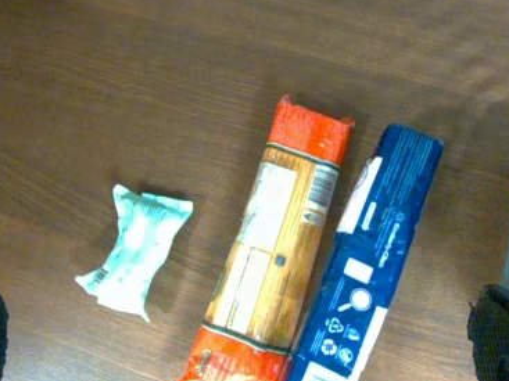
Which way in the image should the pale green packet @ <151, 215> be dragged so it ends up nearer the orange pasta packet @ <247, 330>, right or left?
Right.

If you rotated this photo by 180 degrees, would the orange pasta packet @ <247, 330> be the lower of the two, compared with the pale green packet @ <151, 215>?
No.

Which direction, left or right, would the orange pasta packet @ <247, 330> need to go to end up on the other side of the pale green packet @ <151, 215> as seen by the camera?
Left.

